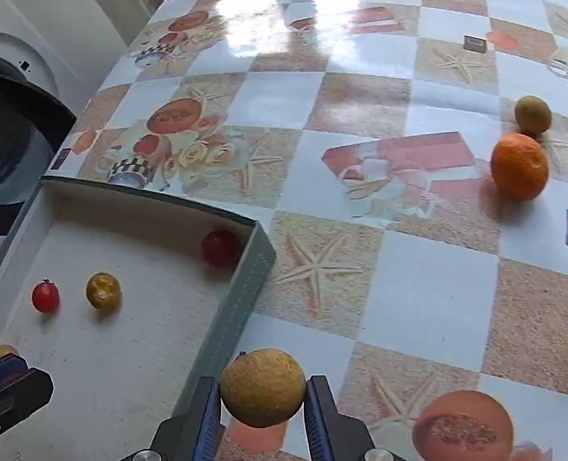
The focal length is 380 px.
Taking depth into account, point (325, 148) and point (221, 392) are 0.171 metres apart.
Seen from the camera, point (149, 117) lies further off than point (497, 380) by about 0.154 metres.
Along the camera's viewing axis, point (457, 46) is 0.259 metres out.
In the real scene, point (149, 117) and point (258, 306) are separated by 0.204 metres, point to point.
The distance between the camera and point (258, 306) comes out to 0.200 metres.
In camera coordinates, point (467, 58) has a depth of 0.251 metres.
From the viewpoint of this photo, point (221, 392) is 0.111 metres away.
